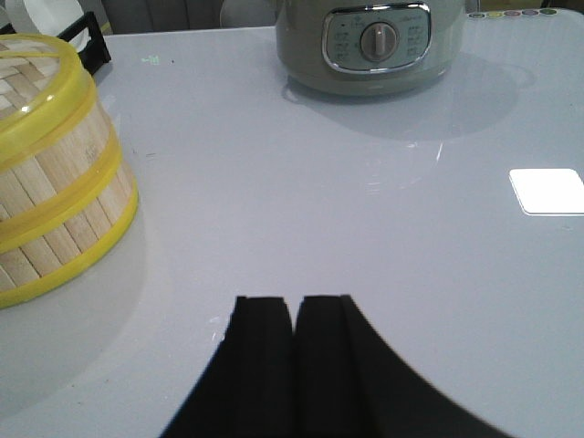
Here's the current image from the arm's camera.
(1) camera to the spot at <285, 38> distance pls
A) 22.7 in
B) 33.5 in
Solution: A)
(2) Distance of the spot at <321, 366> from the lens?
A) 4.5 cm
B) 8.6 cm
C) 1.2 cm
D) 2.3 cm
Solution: B)
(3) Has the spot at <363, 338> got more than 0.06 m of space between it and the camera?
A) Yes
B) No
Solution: A)
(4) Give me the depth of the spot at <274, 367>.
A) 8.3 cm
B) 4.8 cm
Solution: A)
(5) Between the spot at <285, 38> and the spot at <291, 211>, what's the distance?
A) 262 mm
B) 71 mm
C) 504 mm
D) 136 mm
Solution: A)
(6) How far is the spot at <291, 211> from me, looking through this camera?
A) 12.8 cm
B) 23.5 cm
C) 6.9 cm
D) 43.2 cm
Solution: D)
